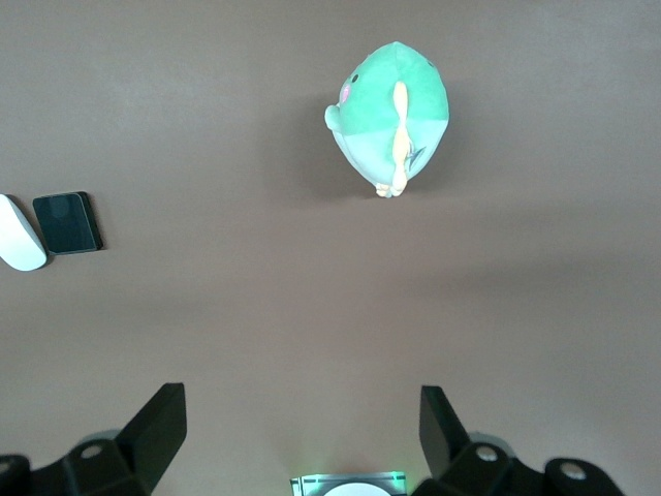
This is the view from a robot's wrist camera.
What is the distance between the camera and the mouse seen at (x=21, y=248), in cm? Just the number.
56.5
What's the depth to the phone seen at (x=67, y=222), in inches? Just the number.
22.0
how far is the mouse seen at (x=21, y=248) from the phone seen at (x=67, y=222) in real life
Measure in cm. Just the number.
8.0
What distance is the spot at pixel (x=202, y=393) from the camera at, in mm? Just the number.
647
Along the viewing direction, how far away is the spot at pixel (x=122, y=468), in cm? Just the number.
10.6
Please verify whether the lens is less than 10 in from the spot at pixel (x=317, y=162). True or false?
false
